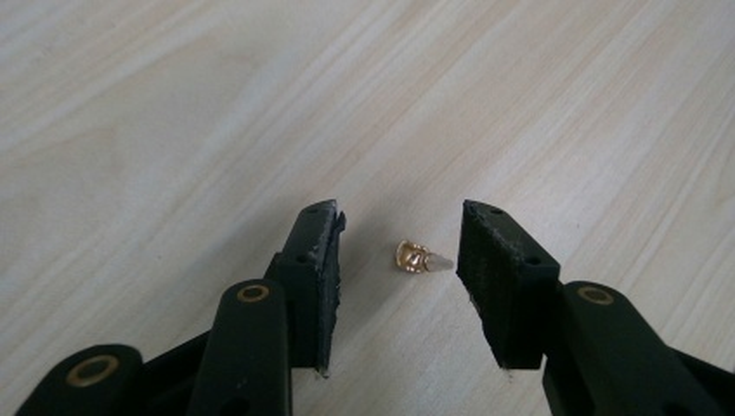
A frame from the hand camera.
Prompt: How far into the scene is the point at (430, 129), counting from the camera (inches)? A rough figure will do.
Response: 5

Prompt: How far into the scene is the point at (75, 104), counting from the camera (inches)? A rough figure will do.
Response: 5

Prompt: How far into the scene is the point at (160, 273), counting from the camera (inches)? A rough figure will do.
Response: 5

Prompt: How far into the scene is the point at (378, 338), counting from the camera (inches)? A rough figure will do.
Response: 5

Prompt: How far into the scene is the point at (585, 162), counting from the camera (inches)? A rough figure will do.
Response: 6

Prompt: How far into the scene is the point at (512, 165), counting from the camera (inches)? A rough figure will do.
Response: 6

